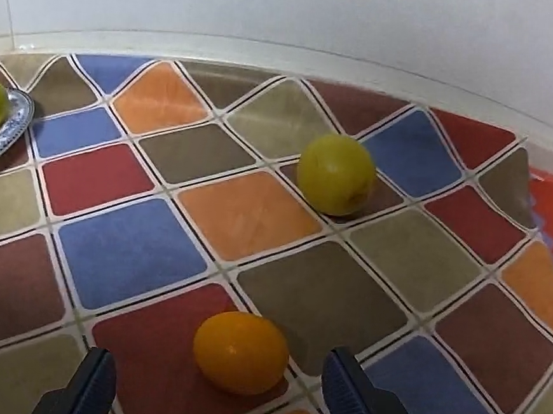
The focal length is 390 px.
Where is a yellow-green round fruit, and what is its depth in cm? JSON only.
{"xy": [335, 173], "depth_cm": 21.3}
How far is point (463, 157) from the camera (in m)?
0.277
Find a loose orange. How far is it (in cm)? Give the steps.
Pixel: (241, 352)
Opposite edges: (192, 341), (287, 364)
Size in the image = sqrt((287 - 192)**2 + (364 - 341)**2) = 98 px
Actual size ~ 3.9 cm
Distance = focal length * actual size / size in the image = 390 * 3.9 / 98 = 15.5 cm
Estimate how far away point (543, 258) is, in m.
0.215
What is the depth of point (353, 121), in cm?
29.3
